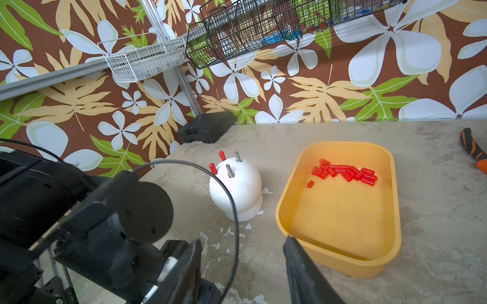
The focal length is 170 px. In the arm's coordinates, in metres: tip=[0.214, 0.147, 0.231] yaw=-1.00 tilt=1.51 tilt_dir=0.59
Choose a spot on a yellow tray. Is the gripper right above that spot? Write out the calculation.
Yellow tray: at (343, 266)
Going straight down, the gripper lands: below the image
Error right in the image: about 0.080 m
Error up in the image: about 0.069 m
Image right, in the arm's axes = (cos(yaw), sin(yaw)) = (cos(-1.00), sin(-1.00)) = (0.540, -0.841)
Image up, in the arm's axes = (-sin(yaw), cos(yaw)) = (0.841, 0.540)
Move = error right * image right + error up * image up = 0.080 * (0.540, -0.841) + 0.069 * (0.841, 0.540) = (0.101, -0.030) m
Goal = tip + move = (0.214, 0.147) + (0.101, -0.030) = (0.315, 0.117) m
Distance to move = sqrt(0.101^2 + (-0.030)^2) = 0.105 m
Lined up (within 0.02 m)? 0.105 >= 0.02, so no
